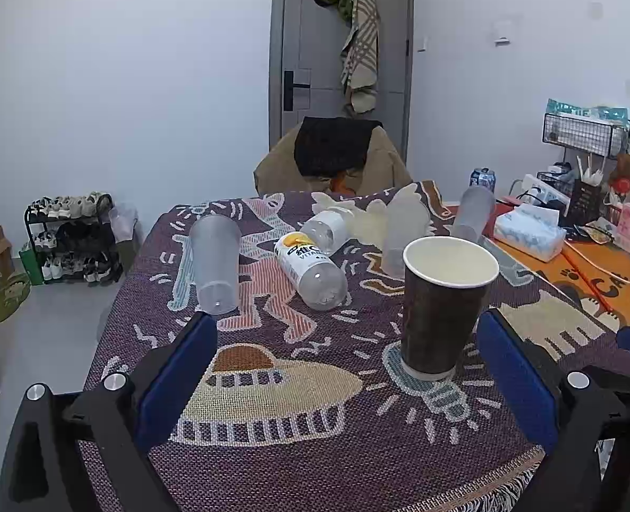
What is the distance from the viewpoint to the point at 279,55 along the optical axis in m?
1.59

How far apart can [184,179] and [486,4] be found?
1.89 meters

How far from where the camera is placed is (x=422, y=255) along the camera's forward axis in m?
0.29

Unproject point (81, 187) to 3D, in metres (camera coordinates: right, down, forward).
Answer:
(-1.507, -0.381, 1.658)

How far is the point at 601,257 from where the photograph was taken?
515 millimetres

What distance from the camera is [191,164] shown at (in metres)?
1.79

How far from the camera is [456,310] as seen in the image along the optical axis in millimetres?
250

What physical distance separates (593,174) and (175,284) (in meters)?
0.99

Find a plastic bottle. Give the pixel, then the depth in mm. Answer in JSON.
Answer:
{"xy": [312, 272], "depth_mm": 409}

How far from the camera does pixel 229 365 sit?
33.6cm

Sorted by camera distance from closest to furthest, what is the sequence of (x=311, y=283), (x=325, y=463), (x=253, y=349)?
(x=325, y=463) → (x=253, y=349) → (x=311, y=283)

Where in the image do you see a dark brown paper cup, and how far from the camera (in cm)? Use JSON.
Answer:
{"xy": [439, 307], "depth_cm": 25.2}

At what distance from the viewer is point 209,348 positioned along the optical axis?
0.364ft

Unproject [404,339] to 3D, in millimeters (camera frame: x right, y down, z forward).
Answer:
(85, 82, 301)

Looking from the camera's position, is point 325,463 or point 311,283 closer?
point 325,463

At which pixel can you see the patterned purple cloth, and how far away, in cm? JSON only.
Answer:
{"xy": [325, 439], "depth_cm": 25.7}

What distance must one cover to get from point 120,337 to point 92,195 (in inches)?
67.57

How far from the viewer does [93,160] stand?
5.273 ft

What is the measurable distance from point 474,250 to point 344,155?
0.94 metres

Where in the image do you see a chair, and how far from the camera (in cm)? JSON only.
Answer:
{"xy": [282, 163], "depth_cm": 122.3}

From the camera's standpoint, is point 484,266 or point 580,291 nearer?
point 484,266
